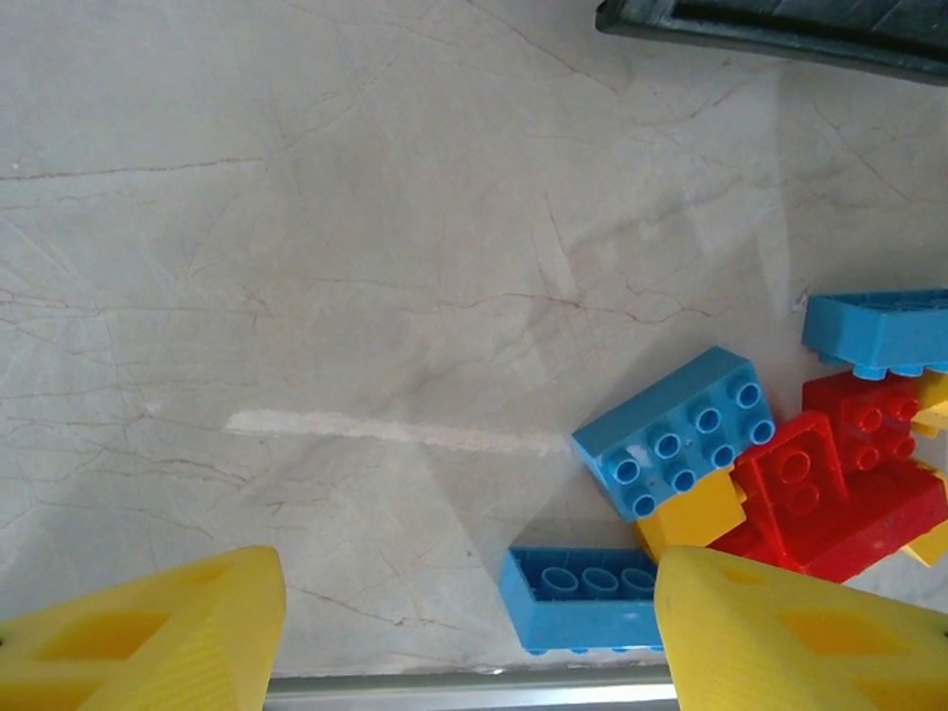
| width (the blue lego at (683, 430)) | 0.035 meters |
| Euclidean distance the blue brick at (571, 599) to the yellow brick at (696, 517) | 0.055 meters |
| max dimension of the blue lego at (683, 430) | 0.062 meters |
